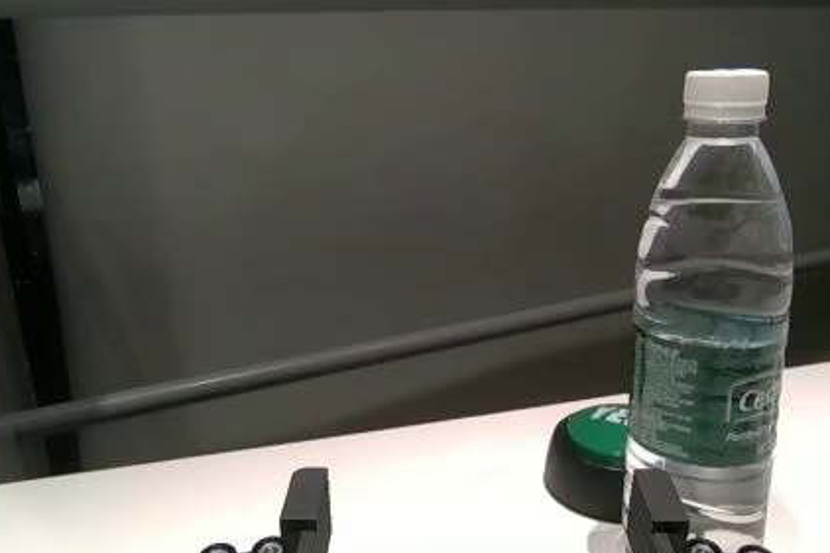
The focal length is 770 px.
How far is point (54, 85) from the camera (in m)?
0.77
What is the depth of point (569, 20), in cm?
97.7
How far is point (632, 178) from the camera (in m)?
1.08
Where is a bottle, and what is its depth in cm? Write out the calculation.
Position in the image: (714, 243)
Endpoints: (634, 304), (787, 312)
Span in the image = √((787 - 634)² + (312 - 304)²) = 153 px
True span ≈ 6.0 cm
Distance = focal length × true span / span in the image = 770 × 6.0 / 153 = 30.2 cm
